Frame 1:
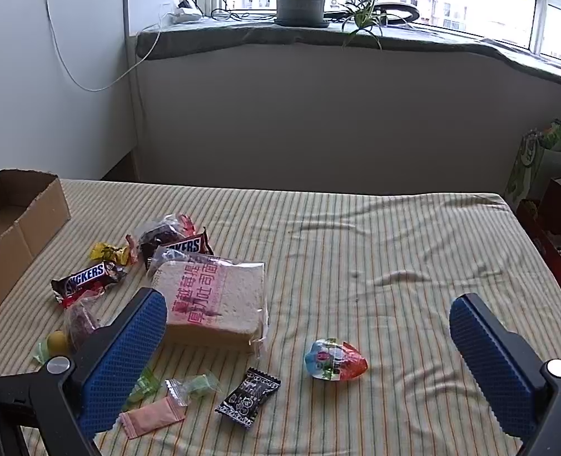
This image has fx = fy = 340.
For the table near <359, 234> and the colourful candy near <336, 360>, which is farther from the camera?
The table.
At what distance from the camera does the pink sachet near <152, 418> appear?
21.6 cm.
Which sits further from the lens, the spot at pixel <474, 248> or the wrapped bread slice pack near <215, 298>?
The spot at pixel <474, 248>.
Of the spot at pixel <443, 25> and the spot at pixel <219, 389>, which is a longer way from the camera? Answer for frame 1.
The spot at pixel <443, 25>.
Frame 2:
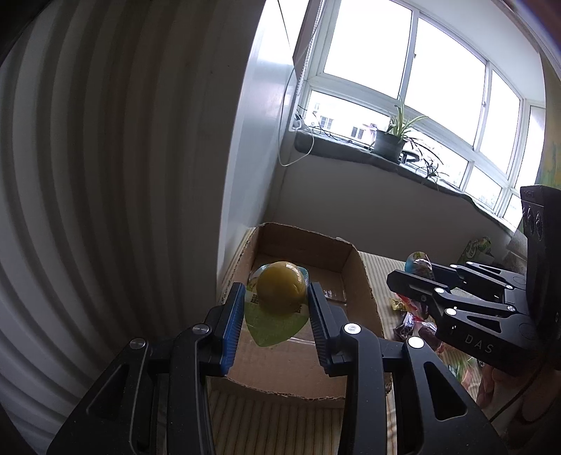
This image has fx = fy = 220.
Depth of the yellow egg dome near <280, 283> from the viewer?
10.6 cm.
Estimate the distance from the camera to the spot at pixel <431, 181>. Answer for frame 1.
86.3 cm.
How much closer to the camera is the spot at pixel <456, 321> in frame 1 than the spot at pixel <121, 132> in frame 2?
5.9 cm.
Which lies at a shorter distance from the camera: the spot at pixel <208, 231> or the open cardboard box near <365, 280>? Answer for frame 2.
The spot at pixel <208, 231>.
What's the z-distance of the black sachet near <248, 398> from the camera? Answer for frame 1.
23.0 cm.
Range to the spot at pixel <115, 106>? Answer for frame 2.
13.9 cm.
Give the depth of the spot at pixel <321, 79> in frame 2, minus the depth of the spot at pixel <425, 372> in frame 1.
93.6 cm.
